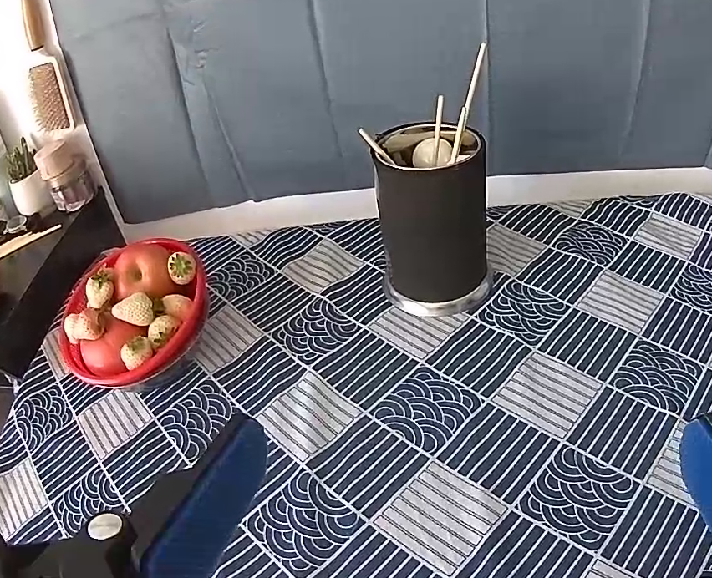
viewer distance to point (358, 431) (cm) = 42.5
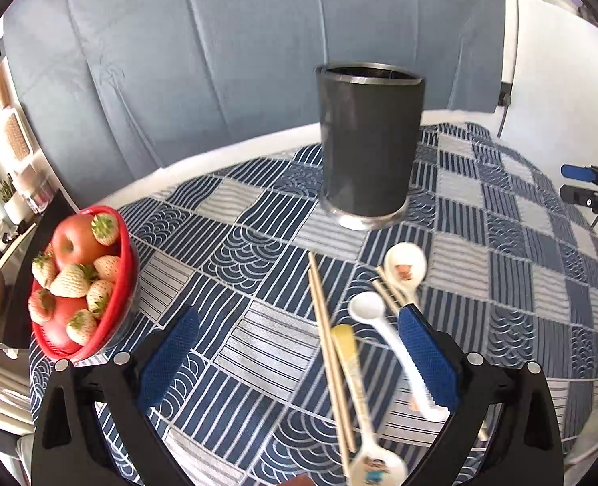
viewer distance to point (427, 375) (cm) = 7.6
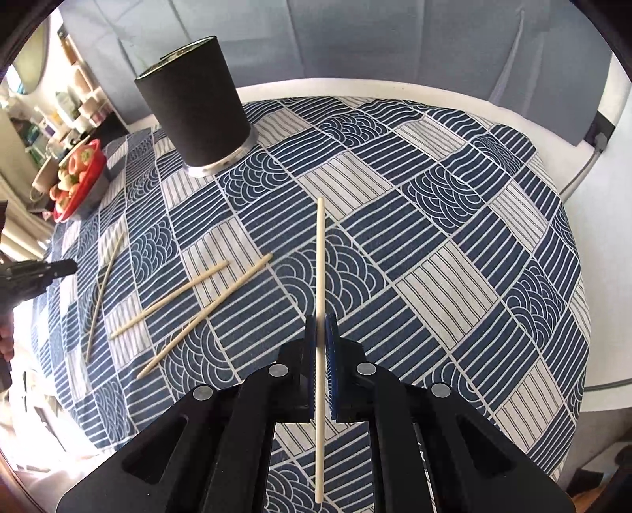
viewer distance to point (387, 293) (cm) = 18.8
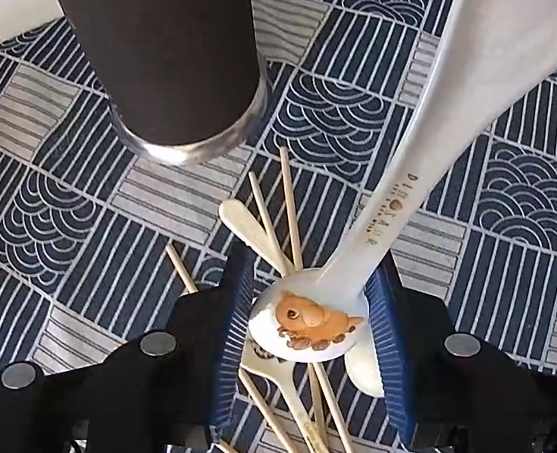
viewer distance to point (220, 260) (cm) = 28.3
